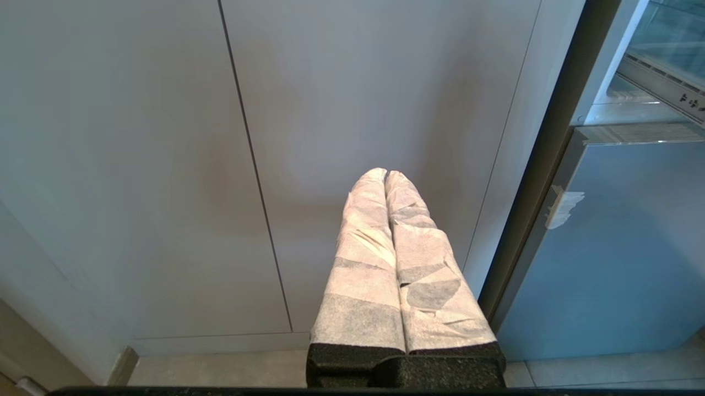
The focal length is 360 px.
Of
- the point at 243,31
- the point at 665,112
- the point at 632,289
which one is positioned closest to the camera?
the point at 243,31

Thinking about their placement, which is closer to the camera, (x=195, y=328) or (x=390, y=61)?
(x=390, y=61)

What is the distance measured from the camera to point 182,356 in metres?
1.10

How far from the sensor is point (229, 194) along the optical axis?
69.9 centimetres

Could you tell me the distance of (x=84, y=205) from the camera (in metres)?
0.69

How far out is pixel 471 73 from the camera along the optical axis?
1.896 feet

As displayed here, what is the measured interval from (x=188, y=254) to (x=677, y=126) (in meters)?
0.99

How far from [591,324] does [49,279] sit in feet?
4.36

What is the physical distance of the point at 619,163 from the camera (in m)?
0.61

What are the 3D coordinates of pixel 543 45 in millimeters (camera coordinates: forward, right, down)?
(558, 299, -243)

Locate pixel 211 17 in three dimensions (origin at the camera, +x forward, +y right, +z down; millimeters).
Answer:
(494, -197, -253)

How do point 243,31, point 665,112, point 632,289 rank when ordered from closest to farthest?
point 243,31 → point 665,112 → point 632,289

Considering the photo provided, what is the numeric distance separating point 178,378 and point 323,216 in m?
0.73

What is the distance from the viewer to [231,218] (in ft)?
2.43

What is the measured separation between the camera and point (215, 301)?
93.1cm

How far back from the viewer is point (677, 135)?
60.3cm

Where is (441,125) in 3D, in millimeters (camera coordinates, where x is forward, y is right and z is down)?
(636, 156, -133)

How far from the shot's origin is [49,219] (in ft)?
2.30

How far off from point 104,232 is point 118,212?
0.241 ft

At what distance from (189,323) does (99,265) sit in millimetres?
292

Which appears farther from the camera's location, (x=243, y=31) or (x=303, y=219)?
(x=303, y=219)

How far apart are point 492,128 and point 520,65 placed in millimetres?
115

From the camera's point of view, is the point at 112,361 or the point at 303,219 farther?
the point at 112,361
